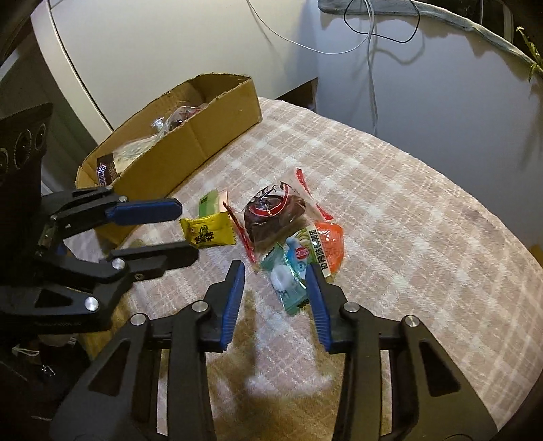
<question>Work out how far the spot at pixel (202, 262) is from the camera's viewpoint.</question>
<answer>About 17.4cm.</answer>
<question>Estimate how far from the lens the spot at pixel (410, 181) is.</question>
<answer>Estimated at 16.6cm.</answer>
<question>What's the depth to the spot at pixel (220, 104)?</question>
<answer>It's 20.2cm away.</answer>
